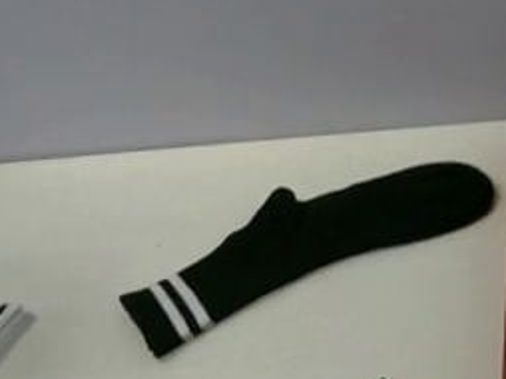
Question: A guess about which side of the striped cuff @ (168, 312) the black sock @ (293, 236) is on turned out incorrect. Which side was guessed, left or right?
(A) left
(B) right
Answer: (A) left

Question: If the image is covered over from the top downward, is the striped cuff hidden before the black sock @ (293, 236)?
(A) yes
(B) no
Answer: (B) no

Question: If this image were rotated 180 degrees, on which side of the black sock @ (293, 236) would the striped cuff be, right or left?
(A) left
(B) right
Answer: (B) right

